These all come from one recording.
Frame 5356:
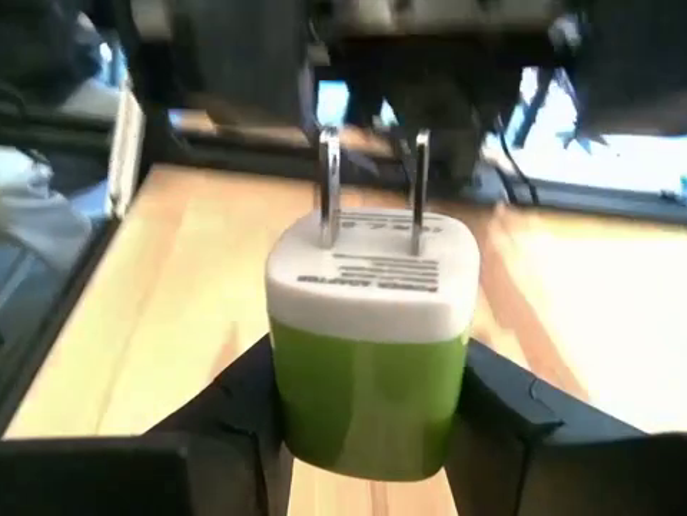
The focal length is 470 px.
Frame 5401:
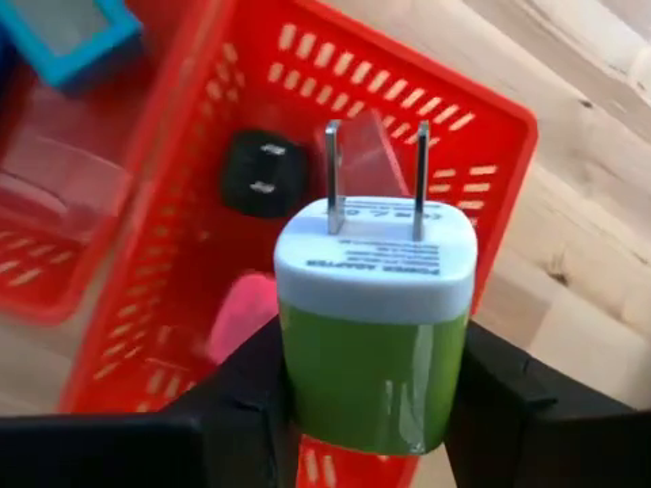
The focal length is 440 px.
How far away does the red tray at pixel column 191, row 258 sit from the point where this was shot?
approx. 18.1 cm

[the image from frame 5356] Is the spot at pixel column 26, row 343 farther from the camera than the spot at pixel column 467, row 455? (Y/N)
Y

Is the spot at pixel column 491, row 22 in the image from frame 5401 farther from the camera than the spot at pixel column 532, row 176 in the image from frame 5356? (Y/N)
N

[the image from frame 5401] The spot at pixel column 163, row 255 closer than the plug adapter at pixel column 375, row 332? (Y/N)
N

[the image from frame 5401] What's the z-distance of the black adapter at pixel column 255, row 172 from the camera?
approx. 15.6 cm

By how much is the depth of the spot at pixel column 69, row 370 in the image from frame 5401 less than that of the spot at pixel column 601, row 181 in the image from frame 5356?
48.5 cm

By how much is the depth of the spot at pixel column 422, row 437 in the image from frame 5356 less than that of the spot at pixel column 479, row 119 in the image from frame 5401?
8.2 cm

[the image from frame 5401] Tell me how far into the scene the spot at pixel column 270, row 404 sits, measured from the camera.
approx. 6.1 cm

